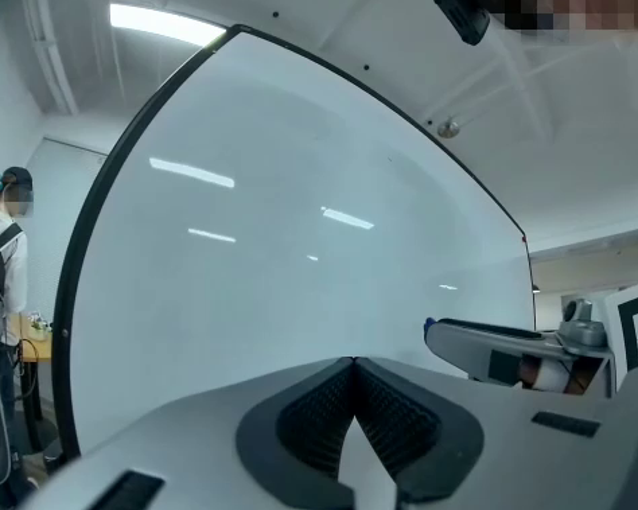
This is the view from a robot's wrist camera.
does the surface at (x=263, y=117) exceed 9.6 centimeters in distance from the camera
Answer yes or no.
yes

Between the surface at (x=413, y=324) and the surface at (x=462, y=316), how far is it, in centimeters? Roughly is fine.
Just about 14 centimeters.

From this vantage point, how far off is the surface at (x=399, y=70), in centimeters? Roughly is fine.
157 centimeters, roughly.

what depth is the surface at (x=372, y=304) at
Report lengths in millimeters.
Roughly 222 millimeters.

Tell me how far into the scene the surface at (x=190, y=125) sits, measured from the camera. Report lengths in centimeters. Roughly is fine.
Roughly 18 centimeters.

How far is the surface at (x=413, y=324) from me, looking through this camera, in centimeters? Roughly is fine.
The camera is 24 centimeters from the surface at (x=413, y=324).

